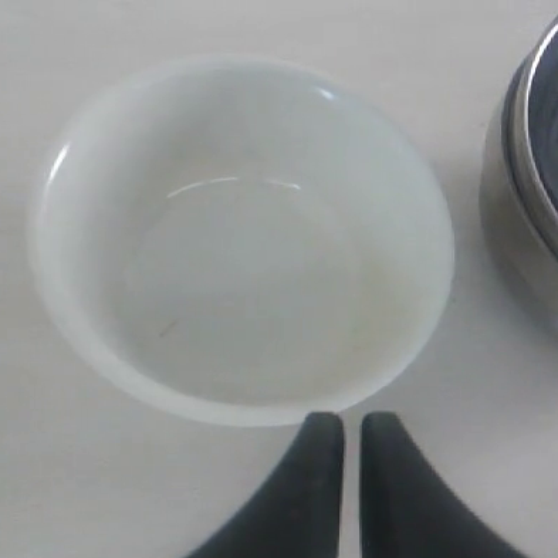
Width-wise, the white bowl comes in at 125 mm.
